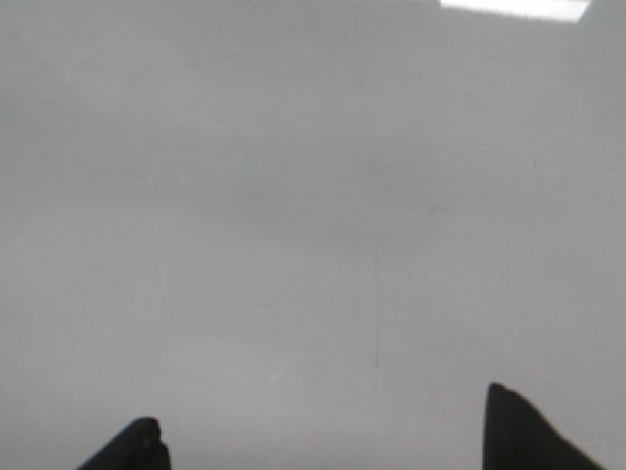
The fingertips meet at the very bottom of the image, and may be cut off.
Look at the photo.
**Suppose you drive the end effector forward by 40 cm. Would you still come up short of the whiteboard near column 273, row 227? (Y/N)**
N.

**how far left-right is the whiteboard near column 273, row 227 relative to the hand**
26 mm to the left.

